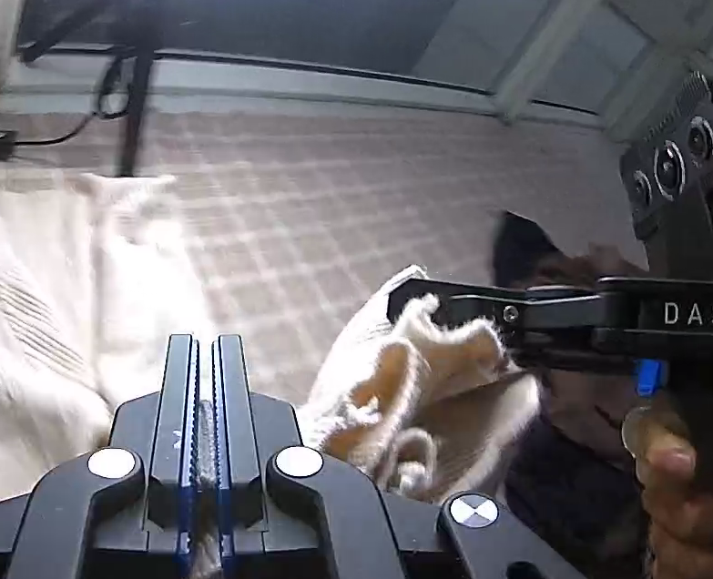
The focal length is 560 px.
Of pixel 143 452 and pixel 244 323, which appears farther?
pixel 244 323

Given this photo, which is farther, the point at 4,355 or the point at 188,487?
the point at 4,355

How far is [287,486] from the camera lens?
77mm

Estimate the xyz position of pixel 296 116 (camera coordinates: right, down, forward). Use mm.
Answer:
(-67, -203, 636)

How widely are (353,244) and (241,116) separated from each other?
18.6 cm

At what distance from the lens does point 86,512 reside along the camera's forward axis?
0.210ft

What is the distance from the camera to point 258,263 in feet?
1.567

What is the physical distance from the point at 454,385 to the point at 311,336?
311 millimetres

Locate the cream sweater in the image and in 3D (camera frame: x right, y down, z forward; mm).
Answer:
(25, 316), at (-183, 21, 278)

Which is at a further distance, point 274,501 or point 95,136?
point 95,136

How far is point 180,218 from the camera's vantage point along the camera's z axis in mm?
453

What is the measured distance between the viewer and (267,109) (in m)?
0.614

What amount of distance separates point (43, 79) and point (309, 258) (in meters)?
0.305

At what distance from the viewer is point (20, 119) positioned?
407mm

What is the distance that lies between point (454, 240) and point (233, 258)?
0.307 metres

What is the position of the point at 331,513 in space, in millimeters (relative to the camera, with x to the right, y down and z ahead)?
(-2, 30, 70)

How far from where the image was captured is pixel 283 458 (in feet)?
0.267

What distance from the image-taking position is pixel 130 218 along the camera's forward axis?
41.0 centimetres
